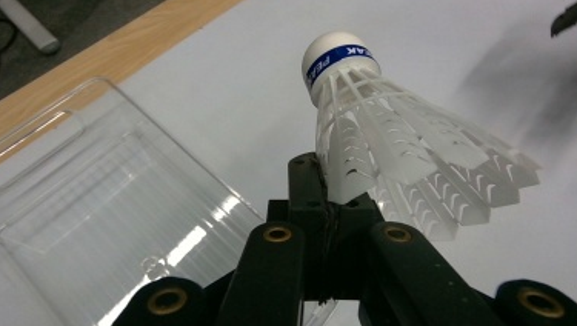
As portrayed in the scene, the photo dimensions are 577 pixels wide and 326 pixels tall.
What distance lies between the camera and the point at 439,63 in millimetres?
394

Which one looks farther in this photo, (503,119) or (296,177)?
(503,119)

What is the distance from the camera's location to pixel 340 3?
43.6 cm

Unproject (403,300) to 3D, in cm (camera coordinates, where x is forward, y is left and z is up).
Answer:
(5.8, -2.0, -2.4)

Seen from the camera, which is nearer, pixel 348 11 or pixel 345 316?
pixel 345 316

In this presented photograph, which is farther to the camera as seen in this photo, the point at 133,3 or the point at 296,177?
the point at 133,3

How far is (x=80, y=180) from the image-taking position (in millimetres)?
306

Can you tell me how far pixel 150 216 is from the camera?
295 millimetres

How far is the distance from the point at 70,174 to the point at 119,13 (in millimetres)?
1467

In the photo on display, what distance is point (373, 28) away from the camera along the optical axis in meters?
0.417

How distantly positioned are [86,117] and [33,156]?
60mm

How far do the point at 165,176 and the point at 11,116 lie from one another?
0.207 m

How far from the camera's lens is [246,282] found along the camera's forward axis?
0.059 m

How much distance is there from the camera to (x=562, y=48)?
41.4 cm

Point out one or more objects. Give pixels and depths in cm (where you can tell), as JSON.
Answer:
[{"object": "tray", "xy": [76, 217], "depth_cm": 29.0}, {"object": "shuttlecock", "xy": [390, 140]}]

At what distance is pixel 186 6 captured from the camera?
44.1 cm

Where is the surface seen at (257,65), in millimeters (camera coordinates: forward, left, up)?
(383, 35, 111)

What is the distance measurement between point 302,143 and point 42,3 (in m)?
1.738
